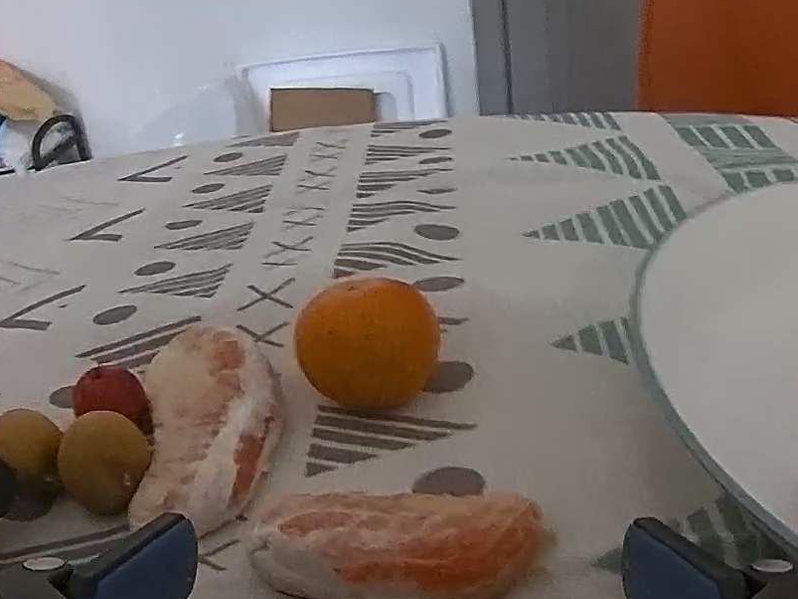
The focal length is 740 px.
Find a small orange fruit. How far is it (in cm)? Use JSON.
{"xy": [365, 337], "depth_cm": 20.7}
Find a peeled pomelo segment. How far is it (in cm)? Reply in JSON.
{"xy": [337, 548], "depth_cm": 15.5}
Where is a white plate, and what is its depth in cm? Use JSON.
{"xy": [768, 301], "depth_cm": 21.4}
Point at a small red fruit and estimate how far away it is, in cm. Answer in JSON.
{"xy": [105, 386], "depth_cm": 21.2}
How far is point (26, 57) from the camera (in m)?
1.62
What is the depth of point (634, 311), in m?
0.18
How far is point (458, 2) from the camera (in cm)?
148.2
